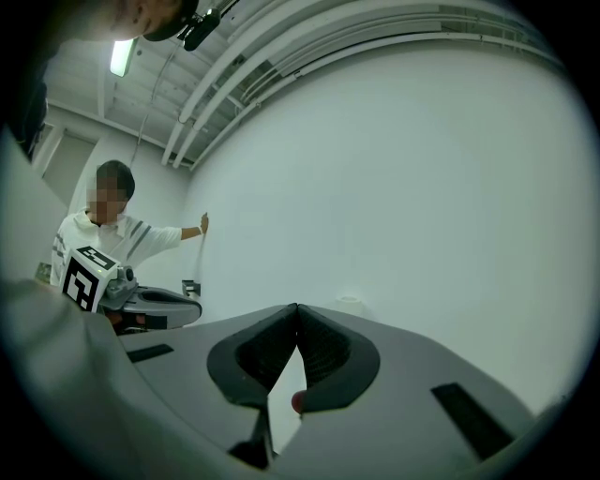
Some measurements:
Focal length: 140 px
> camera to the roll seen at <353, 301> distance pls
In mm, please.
332
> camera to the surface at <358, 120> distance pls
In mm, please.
433
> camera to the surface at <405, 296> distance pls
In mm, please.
275
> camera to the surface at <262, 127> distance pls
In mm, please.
830
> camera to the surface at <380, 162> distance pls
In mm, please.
368
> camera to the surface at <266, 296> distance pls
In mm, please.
511
